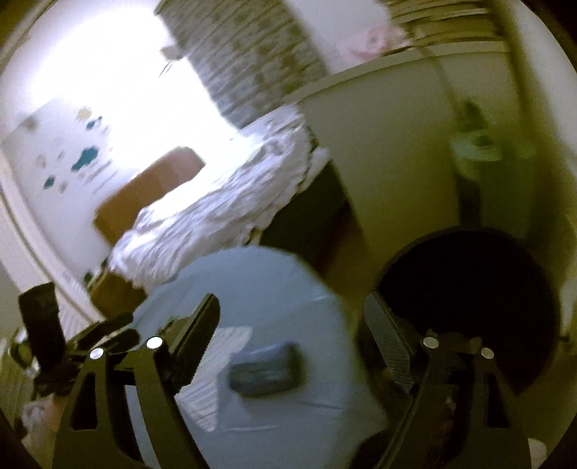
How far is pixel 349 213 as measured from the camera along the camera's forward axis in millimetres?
1205

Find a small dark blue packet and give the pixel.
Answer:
(265, 368)

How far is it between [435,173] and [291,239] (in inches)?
21.77

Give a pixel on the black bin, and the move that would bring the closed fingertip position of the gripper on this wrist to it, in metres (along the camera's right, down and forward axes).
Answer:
[468,299], offset (0.320, 0.068, 0.167)

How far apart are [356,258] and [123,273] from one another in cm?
183.4

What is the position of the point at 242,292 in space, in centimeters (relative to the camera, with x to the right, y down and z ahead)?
(-7.1, 7.5, 31.6)

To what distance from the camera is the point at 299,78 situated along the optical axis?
4.710ft

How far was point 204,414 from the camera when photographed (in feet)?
0.588

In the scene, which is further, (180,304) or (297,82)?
(297,82)

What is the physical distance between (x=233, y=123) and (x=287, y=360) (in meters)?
2.346

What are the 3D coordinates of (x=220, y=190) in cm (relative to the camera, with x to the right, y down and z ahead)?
(-51.0, -37.0, 153.7)

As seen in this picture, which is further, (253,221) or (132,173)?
(132,173)

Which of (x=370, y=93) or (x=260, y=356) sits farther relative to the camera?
(x=370, y=93)

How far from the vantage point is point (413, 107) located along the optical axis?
0.371 metres

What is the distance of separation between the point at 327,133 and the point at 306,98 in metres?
0.112

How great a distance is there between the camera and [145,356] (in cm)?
6.1

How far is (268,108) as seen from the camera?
5.745 ft

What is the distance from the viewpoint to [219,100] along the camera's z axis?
186.5cm

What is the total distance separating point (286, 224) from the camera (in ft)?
2.770
